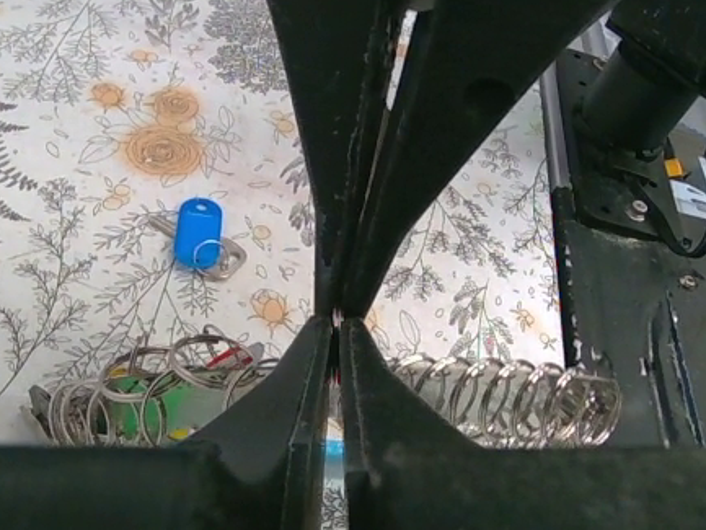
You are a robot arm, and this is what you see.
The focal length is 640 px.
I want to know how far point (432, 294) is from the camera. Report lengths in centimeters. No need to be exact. 33 cm
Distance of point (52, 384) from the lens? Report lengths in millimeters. 257 mm
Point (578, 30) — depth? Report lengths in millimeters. 79 mm
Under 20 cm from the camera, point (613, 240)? no
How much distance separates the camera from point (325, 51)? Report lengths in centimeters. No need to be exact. 10 cm
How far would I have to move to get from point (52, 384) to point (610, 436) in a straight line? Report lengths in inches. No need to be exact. 10 in
